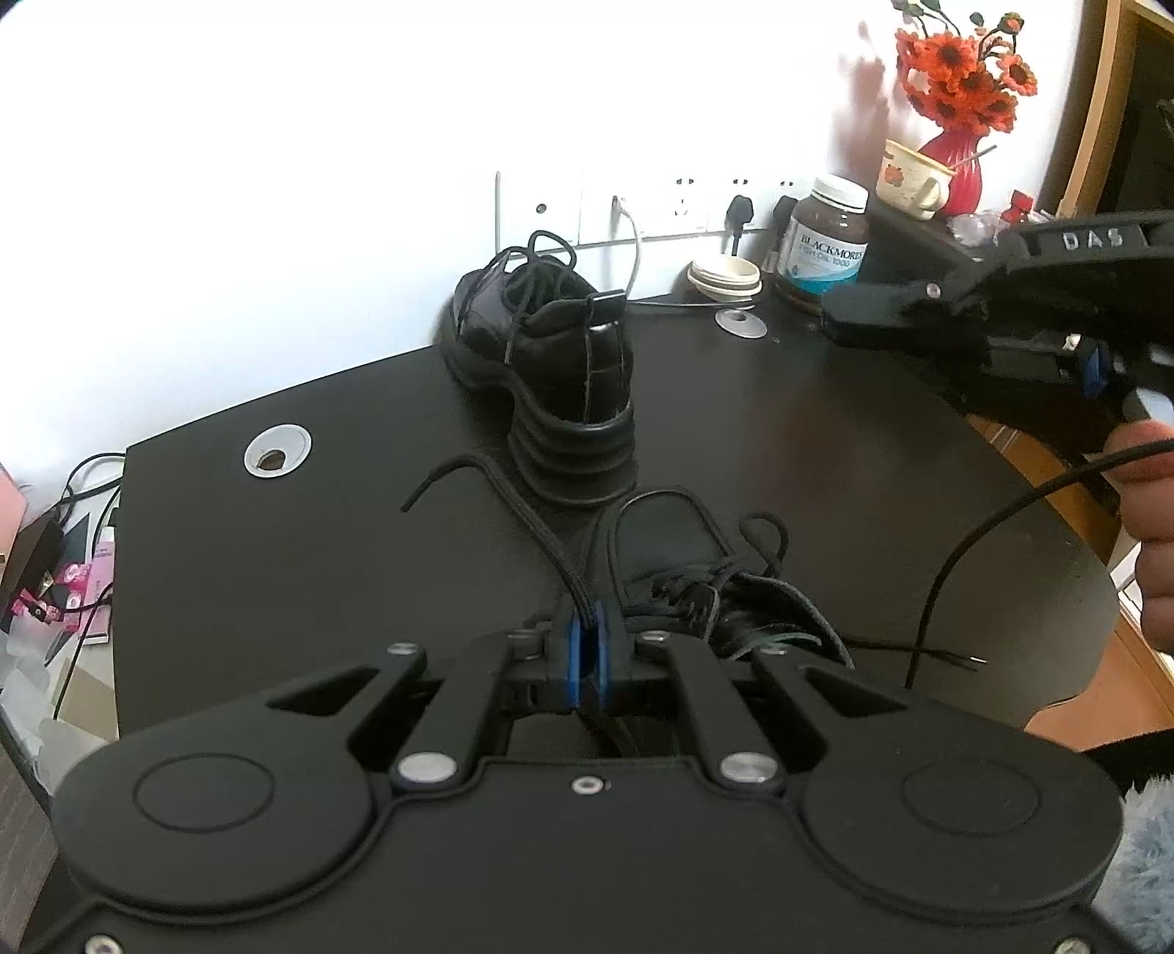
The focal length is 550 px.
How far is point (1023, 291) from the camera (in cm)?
11.8
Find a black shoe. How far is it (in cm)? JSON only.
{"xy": [532, 329], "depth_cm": 31.3}
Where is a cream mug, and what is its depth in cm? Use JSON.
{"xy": [910, 183], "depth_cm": 49.6}
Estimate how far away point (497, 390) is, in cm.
43.7
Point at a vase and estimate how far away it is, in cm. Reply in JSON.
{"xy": [955, 144], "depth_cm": 49.7}
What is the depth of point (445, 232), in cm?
44.2
